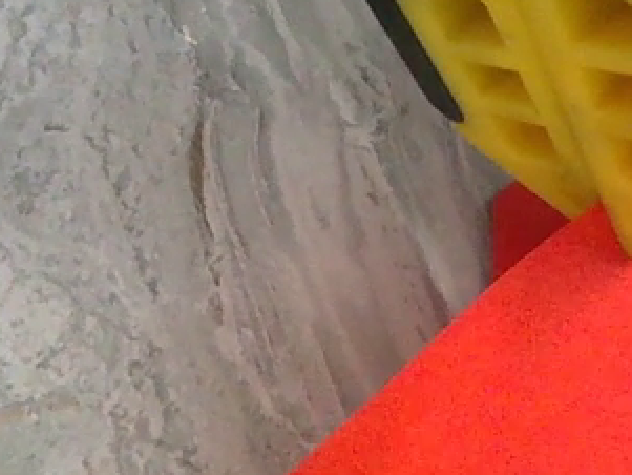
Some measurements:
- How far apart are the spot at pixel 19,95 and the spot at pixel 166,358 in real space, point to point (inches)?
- 2.0 in.
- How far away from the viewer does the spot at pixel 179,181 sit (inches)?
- 5.8 in.
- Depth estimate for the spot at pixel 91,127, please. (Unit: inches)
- 5.7 in.
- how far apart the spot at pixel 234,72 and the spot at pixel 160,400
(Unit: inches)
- 2.5 in.
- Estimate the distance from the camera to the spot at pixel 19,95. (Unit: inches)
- 5.6 in.
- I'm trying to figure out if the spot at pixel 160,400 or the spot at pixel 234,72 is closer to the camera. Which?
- The spot at pixel 160,400.
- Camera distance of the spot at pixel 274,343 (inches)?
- 5.6 in.
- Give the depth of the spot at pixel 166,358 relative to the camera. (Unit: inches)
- 5.3 in.
